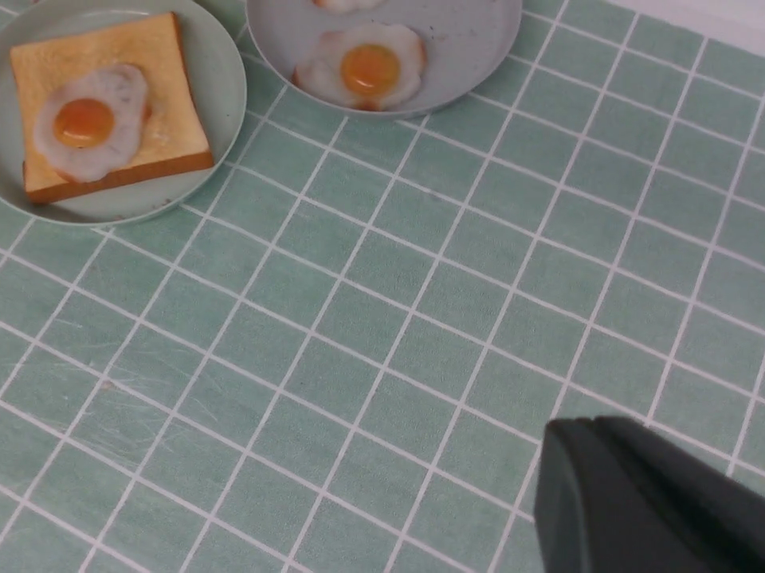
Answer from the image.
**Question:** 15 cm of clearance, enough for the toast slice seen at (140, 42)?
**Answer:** Yes.

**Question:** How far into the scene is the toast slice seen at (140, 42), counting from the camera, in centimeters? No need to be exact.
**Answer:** About 48 cm.

